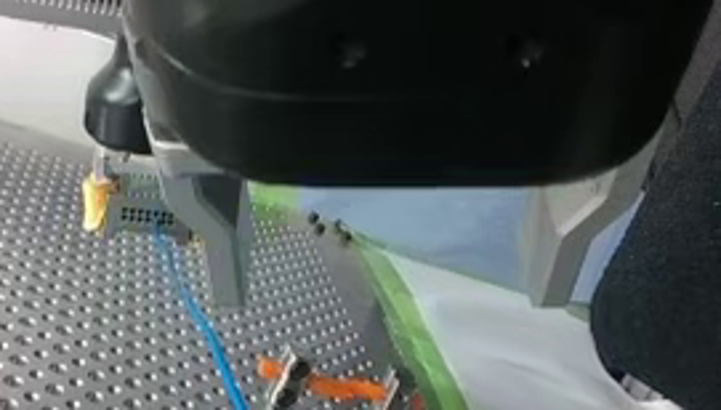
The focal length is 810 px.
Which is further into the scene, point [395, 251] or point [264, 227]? point [395, 251]
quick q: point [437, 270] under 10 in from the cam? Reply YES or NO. NO
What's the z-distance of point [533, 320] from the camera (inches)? 34 in
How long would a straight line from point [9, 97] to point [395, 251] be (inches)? 25 in
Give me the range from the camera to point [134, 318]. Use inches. 20 in
